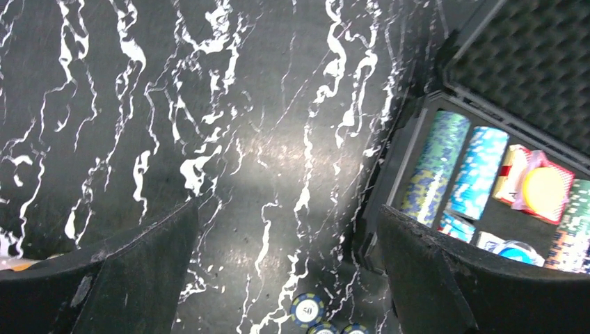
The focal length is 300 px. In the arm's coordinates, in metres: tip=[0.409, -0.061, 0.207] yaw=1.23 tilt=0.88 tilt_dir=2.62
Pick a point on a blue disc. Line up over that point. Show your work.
Blue disc: pixel (308, 309)
Spot straight below the gripper: (248, 183)
Offset right in the picture ≈ 0.070 m
Offset up in the picture ≈ -0.148 m
Picture right, in the arm's axes = (cos(yaw), sin(yaw)) = (cos(1.23), sin(1.23)) = (0.334, 0.942)
Picture up, in the arm's axes = (-sin(yaw), cos(yaw)) = (-0.942, 0.334)
Move = offset right × picture right + offset up × picture up = 0.070 × (0.334, 0.942) + (-0.148) × (-0.942, 0.334) = (0.163, 0.017) m
New position = tip + move = (0.409, -0.061) + (0.163, 0.017) = (0.572, -0.044) m
Length of the move = √(0.163² + 0.017²) = 0.164 m
Lined up before moving (within 0.02 m)? 0.164 ≥ 0.02, so no
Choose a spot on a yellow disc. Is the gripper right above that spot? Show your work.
Yellow disc: pixel (543, 189)
Spot straight below the gripper: (248, 183)
Offset right in the picture ≈ 0.311 m
Offset up in the picture ≈ -0.004 m
Picture right, in the arm's axes = (cos(yaw), sin(yaw)) = (cos(1.23), sin(1.23)) = (0.334, 0.942)
Picture up, in the arm's axes = (-sin(yaw), cos(yaw)) = (-0.942, 0.334)
Move = offset right × picture right + offset up × picture up = 0.311 × (0.334, 0.942) + (-0.004) × (-0.942, 0.334) = (0.108, 0.292) m
New position = tip + move = (0.409, -0.061) + (0.108, 0.292) = (0.517, 0.231) m
Length of the move = √(0.108² + 0.292²) = 0.311 m
Lined up (within 0.02 m)? 0.311 ≥ 0.02, so no
